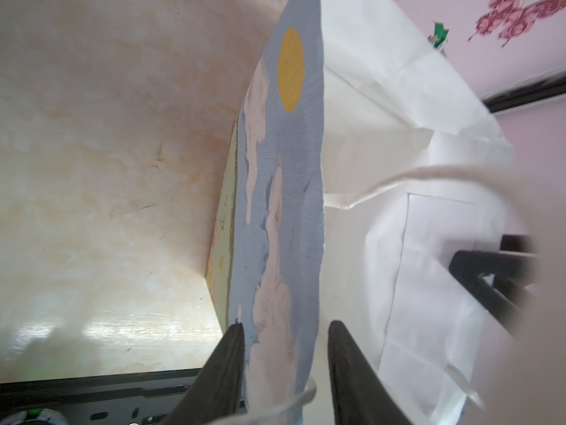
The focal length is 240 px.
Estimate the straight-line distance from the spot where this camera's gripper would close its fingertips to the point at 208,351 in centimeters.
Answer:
29.6

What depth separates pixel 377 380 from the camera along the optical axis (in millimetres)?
68

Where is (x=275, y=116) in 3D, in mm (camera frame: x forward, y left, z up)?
(111, 4, 42)

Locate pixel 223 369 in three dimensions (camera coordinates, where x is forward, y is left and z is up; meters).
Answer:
(0.071, 0.017, -0.043)

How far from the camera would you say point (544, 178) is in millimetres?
653

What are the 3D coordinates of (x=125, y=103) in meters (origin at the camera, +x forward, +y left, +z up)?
(0.283, 0.191, 0.124)

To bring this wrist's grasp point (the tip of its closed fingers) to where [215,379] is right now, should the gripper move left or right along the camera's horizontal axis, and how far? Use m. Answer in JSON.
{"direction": "left", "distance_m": 0.019}

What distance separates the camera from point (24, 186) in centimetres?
23.8

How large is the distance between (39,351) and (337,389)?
0.32 metres

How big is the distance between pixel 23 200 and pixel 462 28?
906 millimetres

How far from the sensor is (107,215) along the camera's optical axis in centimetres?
27.4

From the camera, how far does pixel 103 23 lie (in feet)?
0.89

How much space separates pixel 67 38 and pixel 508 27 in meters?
0.88

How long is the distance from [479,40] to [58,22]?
34.33 inches

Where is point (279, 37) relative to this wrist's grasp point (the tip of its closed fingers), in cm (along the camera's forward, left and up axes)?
(1.0, 0.1, 12.2)

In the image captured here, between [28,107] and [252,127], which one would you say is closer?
[252,127]

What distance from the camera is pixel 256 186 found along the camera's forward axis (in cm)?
13.3

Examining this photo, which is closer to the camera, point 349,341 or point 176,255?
point 349,341

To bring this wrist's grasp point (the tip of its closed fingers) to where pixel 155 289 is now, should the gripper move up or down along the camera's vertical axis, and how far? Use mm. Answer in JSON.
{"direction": "down", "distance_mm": 43}

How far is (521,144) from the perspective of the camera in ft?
2.32

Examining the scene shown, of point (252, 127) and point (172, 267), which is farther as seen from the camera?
point (172, 267)

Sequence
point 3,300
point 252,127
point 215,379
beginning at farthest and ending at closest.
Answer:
point 3,300 → point 252,127 → point 215,379

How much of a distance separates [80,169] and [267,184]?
0.863ft

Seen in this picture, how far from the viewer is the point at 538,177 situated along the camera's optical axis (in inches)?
26.12

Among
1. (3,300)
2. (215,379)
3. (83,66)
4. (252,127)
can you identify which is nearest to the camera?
(215,379)

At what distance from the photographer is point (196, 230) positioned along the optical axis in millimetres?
329

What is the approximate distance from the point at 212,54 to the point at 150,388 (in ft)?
1.39
